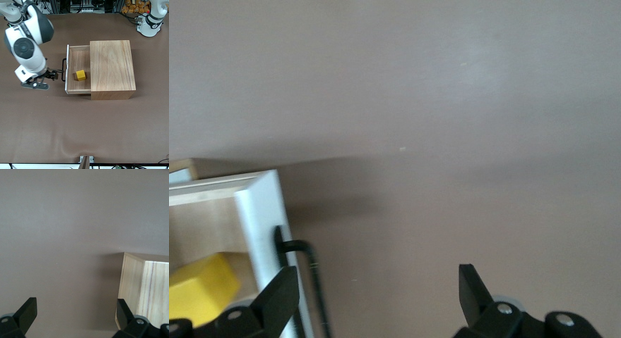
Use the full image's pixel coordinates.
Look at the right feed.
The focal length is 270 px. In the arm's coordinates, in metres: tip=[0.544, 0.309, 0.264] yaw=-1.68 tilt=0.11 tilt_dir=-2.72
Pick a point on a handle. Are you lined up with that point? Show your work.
Handle: at (316, 282)
Spot straight below the gripper: (378, 172)
Gap right in the image ≈ -0.071 m
Gap up in the image ≈ -0.091 m
Image right, in the arm's axes = (cos(yaw), sin(yaw)) = (cos(-1.68), sin(-1.68)) = (-0.109, -0.994)
Image up, in the arm's axes = (-sin(yaw), cos(yaw)) = (0.994, -0.109)
Move = gap right × image right + gap up × image up = -0.071 × (-0.109, -0.994) + (-0.091) × (0.994, -0.109) = (-0.083, 0.080) m
New position = tip + move = (0.544, 0.309) + (-0.083, 0.080) = (0.461, 0.389) m
Distance to move = √((-0.083)² + 0.080²) = 0.115 m
Lined up (within 0.02 m)? 0.115 ≥ 0.02, so no
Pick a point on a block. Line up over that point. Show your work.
Block: at (200, 288)
Spot straight below the gripper: (378, 172)
Gap right in the image ≈ -0.179 m
Gap up in the image ≈ -0.077 m
Image right, in the arm's axes = (cos(yaw), sin(yaw)) = (cos(-1.68), sin(-1.68)) = (-0.109, -0.994)
Image up, in the arm's axes = (-sin(yaw), cos(yaw)) = (0.994, -0.109)
Move = gap right × image right + gap up × image up = -0.179 × (-0.109, -0.994) + (-0.077) × (0.994, -0.109) = (-0.057, 0.186) m
New position = tip + move = (0.544, 0.309) + (-0.057, 0.186) = (0.487, 0.495) m
Distance to move = √((-0.057)² + 0.186²) = 0.195 m
Lined up before moving (within 0.02 m)? 0.195 ≥ 0.02, so no
